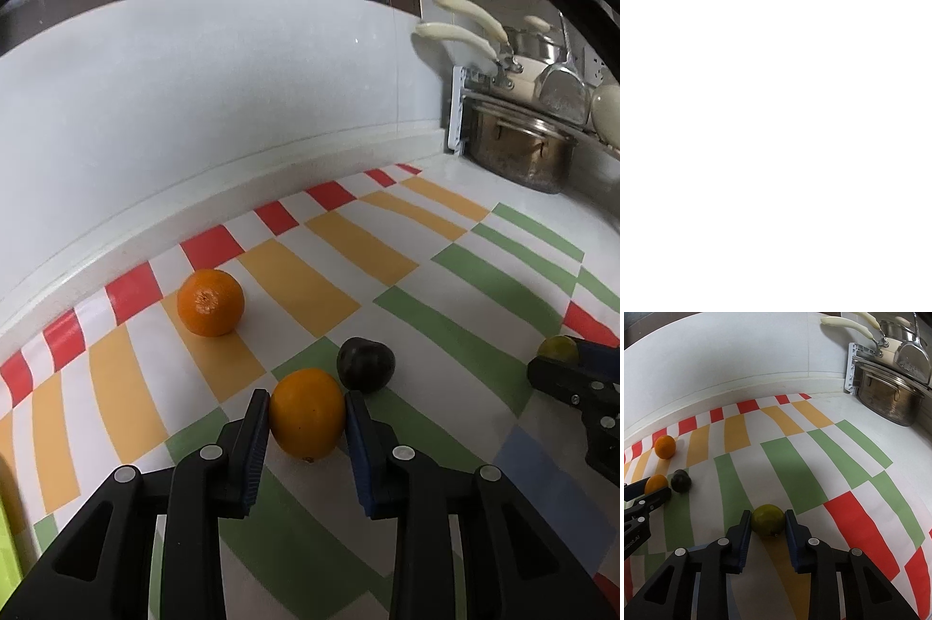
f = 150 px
Query: Judging from the image, how far is the striped table at (789, 466) from the green fruit at (768, 519)? In cm, please. Answer in a sentence.
Result: The segment joining the striped table at (789, 466) and the green fruit at (768, 519) has a length of 8.4 cm.
Query: How far from the camera would you say the green fruit at (768, 519) is? In cm, please. Answer in a sentence.
Result: The range from the camera to the green fruit at (768, 519) is 10.1 cm.
Query: Tell me if the striped table at (789, 466) is farther away than the surface at (698, 440). (Y/N)
Result: N
Query: Guess how far the surface at (713, 464) is from the lens. In cm, please. Tell me briefly.
Result: The surface at (713, 464) sits 18.0 cm from the camera.
Query: Report the depth value at the surface at (887, 438). In cm, please. Tell me briefly.
Result: The depth of the surface at (887, 438) is 22.1 cm.
Query: I want the one farther from the camera, the surface at (723, 520) or the surface at (770, 368). Answer in a sentence.
Result: From the camera's viewpoint, the farther of the surface at (723, 520) and the surface at (770, 368) is the surface at (770, 368).
